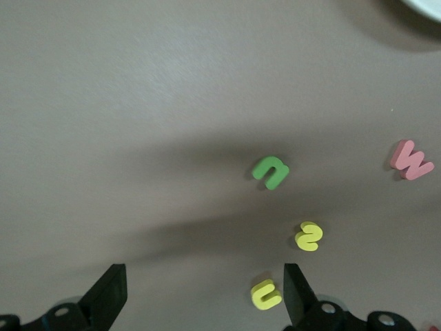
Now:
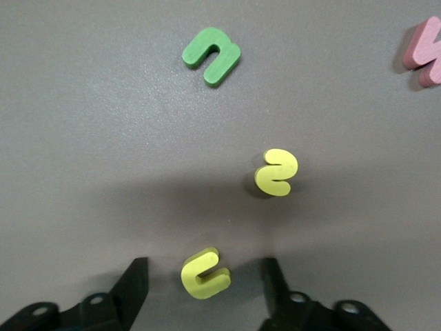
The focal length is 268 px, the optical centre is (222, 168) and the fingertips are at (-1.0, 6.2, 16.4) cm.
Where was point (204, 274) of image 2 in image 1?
[266, 296]
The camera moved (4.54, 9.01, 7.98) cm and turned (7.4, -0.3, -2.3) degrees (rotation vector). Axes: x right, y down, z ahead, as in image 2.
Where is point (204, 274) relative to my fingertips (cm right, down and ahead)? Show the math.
In image 1: (266, 296)
Lens distortion: small
Without the rotation = (266, 296) rotated by (-7.4, 0.3, 2.3) degrees = (265, 344)
Shift in y = 344 - 274 = 70 px
Pixels from centre = 344 - 168 = 176 px
Depth = (focal length * move down - pixels from centre * move ahead) / shift = (268 * 9.01 - 176 * 7.98) / 70 = (2414.68 - 1404.48) / 70 = 1010.2 / 70 = 14.4 cm
Right of the camera = (x - centre x) * depth / focal length = (204 - 222) * 14.4 / 268 = -1.0 cm
Down from the camera = (y - centre y) * depth / focal length = (274 - 168) * 14.4 / 268 = 5.7 cm
Offset = (right, down, depth) - fingertips = (-1.0, 5.7, 14.4) - (-1.0, 6.2, 16.4) = (0.0, -0.5, -2.0) cm
Would closing now pinch that exact spot? yes
